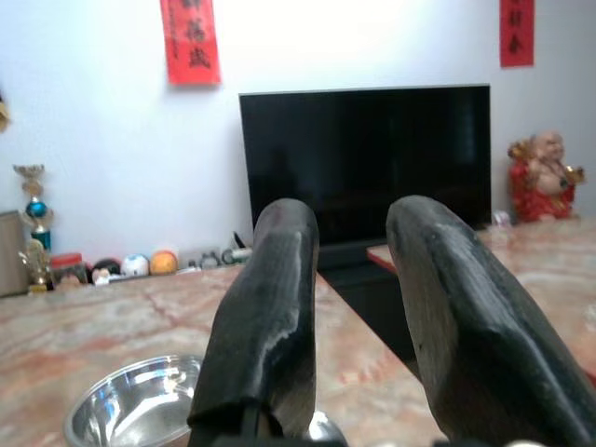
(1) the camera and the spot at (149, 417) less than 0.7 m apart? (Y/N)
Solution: Y
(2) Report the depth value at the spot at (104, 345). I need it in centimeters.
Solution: 59.0 cm
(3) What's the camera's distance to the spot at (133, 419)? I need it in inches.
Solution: 15.6 in
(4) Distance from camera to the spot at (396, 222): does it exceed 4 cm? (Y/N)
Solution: Y
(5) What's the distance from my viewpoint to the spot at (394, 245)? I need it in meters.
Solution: 0.095 m
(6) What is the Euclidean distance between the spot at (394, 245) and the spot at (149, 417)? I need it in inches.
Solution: 16.3 in
